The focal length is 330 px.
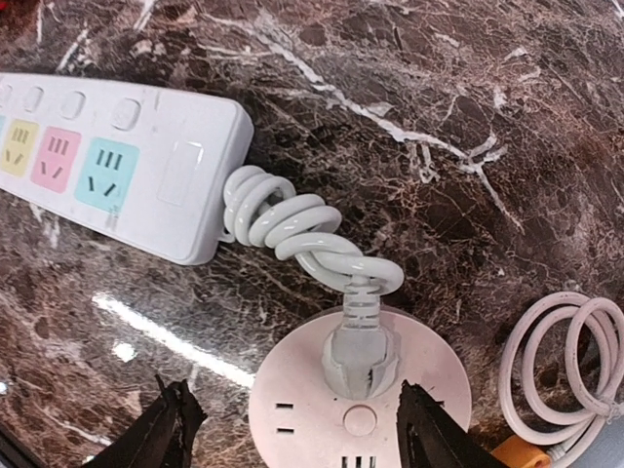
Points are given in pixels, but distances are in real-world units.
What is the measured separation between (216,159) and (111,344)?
129 mm

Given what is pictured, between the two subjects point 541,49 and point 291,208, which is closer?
point 291,208

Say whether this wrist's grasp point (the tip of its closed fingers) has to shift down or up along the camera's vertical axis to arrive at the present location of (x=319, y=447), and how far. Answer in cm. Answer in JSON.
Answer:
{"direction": "down", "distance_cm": 4.4}

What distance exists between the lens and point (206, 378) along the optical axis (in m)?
0.166

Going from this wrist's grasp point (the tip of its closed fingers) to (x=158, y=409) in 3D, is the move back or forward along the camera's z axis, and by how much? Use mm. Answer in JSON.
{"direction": "back", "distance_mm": 20}

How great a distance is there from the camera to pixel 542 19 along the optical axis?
0.525ft

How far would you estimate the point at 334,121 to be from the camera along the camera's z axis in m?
0.167

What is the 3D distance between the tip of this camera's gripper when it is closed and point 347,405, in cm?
4.6

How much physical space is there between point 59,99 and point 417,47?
210 mm

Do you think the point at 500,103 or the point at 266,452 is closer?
the point at 266,452

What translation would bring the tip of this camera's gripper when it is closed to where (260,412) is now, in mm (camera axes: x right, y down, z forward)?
(-19, 28, 41)

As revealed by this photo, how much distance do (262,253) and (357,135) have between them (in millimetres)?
77

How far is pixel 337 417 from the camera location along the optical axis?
13.0 cm

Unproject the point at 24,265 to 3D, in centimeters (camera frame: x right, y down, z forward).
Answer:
(-19.5, 2.2, 17.8)

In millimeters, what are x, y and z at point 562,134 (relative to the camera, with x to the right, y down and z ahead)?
(160, -62, 157)

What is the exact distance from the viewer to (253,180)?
5.57 inches

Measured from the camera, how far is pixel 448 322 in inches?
6.26

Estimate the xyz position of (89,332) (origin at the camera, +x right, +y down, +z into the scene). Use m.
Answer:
(-0.132, 0.061, 0.172)

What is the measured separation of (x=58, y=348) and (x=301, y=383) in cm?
16.9

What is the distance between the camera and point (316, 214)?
0.421 feet

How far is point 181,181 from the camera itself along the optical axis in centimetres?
13.9

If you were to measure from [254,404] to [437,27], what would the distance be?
0.228 metres

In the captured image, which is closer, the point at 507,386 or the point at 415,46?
the point at 507,386

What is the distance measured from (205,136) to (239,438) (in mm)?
161

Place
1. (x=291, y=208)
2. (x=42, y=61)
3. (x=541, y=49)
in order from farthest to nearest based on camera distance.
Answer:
1. (x=42, y=61)
2. (x=541, y=49)
3. (x=291, y=208)

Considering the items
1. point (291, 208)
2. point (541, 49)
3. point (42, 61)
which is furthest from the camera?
point (42, 61)

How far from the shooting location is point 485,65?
0.162 meters
